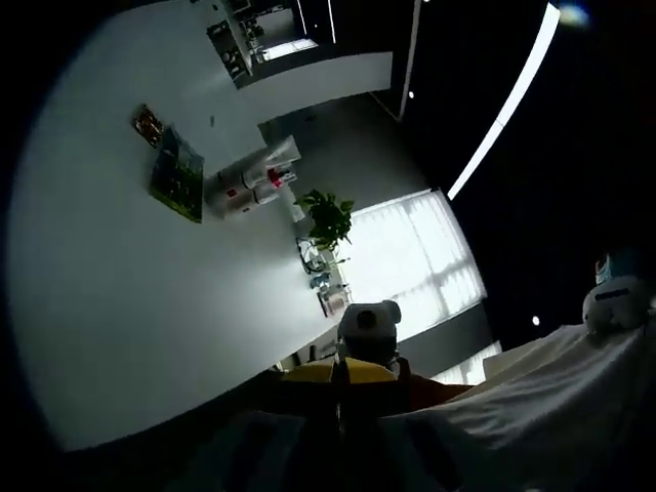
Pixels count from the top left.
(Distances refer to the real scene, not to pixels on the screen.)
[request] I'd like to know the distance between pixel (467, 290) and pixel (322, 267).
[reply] 2.26 meters
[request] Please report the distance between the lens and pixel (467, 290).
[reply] 2.58 meters
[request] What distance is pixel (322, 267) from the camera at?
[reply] 1.41 meters
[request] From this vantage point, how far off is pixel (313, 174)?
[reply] 2.85 meters
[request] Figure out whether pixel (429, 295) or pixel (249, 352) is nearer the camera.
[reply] pixel (249, 352)
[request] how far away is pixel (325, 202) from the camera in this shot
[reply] 1.28 meters
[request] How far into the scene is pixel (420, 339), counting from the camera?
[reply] 2.48 meters
